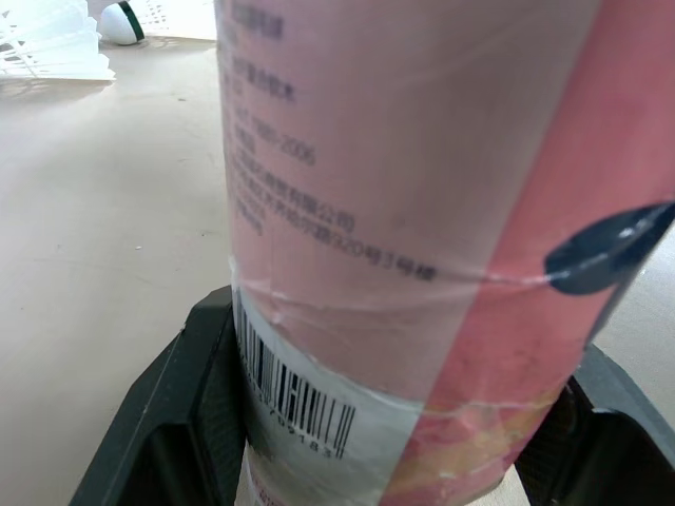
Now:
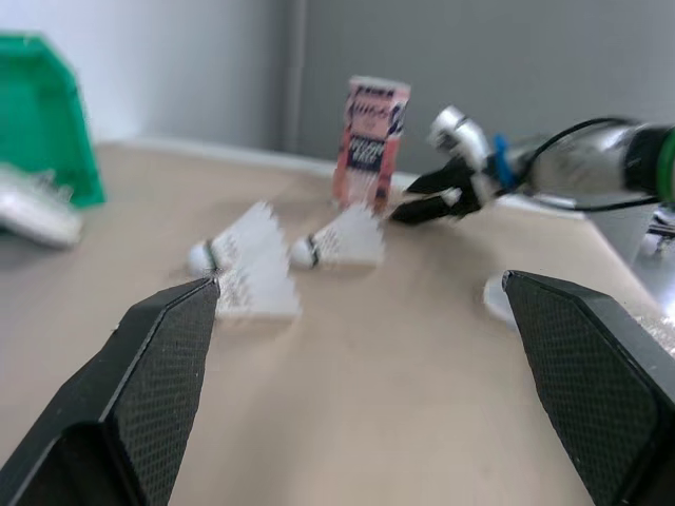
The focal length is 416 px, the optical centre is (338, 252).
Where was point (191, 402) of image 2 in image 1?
on the gripper
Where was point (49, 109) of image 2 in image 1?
out of view
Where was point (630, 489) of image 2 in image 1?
on the gripper
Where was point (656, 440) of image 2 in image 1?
on the gripper
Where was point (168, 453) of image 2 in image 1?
on the gripper
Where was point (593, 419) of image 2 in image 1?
on the gripper
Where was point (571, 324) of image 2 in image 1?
on the gripper
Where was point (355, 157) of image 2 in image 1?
out of view
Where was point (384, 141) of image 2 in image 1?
out of view
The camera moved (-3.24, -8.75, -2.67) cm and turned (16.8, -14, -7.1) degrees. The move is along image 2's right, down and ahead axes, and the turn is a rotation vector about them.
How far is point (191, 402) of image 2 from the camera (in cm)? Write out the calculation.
Same point in image 1: it moves with the camera, so can't triangulate
Depth by eye ≈ 8.3 cm
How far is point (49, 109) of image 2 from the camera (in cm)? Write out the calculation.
Same point in image 1: out of view, so can't triangulate
Depth by eye ≈ 42.4 cm
